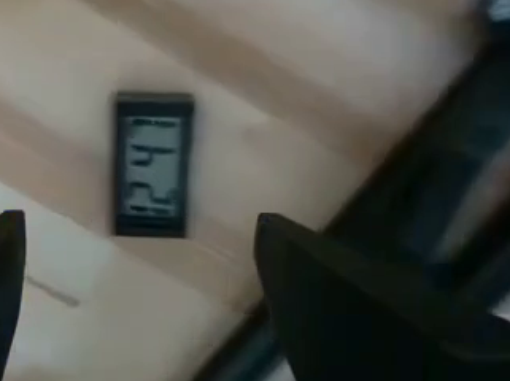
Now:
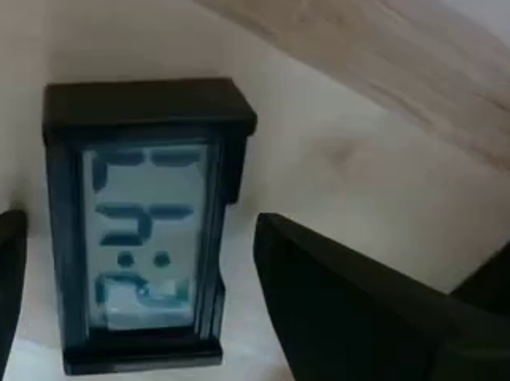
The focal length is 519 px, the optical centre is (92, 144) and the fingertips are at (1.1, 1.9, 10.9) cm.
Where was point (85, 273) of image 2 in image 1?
[124, 179]
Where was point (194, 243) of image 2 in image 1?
[176, 169]
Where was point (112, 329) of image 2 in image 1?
[134, 212]
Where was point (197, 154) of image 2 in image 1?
[175, 123]
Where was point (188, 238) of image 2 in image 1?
[172, 166]
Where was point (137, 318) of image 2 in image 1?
[147, 207]
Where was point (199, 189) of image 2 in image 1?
[177, 141]
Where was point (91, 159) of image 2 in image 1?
[129, 121]
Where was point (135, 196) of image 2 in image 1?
[147, 141]
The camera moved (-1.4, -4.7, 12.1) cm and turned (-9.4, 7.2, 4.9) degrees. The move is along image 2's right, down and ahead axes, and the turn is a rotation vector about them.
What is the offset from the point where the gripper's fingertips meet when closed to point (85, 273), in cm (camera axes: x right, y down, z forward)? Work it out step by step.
Same point in image 1: (124, 179)
Lens distortion: small
Without the rotation = (124, 179) rotated by (9.4, -7.2, -4.9) degrees = (58, 94)
Shift in y = 94 - 273 = -179 px
Pixels from centre = 94 - 144 = -50 px
Depth = (focal length * move down - pixels from centre * move ahead) / shift = (519 * (-4.7) - (-50) * 12.1) / (-179) = (-2439.3 - (-605)) / (-179) = -1834.3 / (-179) = 10.2 cm
Right of the camera = (x - centre x) * depth / focal length = (85 - 92) * 10.2 / 519 = -0.1 cm
Down from the camera = (y - centre y) * depth / focal length = (273 - 144) * 10.2 / 519 = 2.5 cm
From the fingertips = (right, down, depth) - fingertips = (-0.1, 2.5, 10.2) - (1.1, 1.9, 10.9) = (-1.2, 0.6, -0.7) cm
Between the fingers? yes
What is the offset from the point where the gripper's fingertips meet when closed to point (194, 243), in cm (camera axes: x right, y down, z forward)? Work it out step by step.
Same point in image 1: (176, 169)
Lens distortion: small
Without the rotation = (176, 169) rotated by (9.4, -7.2, -4.9) degrees = (108, 79)
Shift in y = 79 - 243 = -164 px
Pixels from centre = 79 - 144 = -65 px
Depth = (focal length * move down - pixels from centre * move ahead) / shift = (519 * (-4.7) - (-65) * 12.1) / (-164) = (-2439.3 - (-786.5)) / (-164) = -1652.8 / (-164) = 10.1 cm
Right of the camera = (x - centre x) * depth / focal length = (194 - 92) * 10.1 / 519 = 2.0 cm
Down from the camera = (y - centre y) * depth / focal length = (243 - 144) * 10.1 / 519 = 1.9 cm
From the fingertips = (right, down, depth) - fingertips = (2.0, 1.9, 10.1) - (1.1, 1.9, 10.9) = (0.9, 0.0, -0.8) cm
Between the fingers? yes
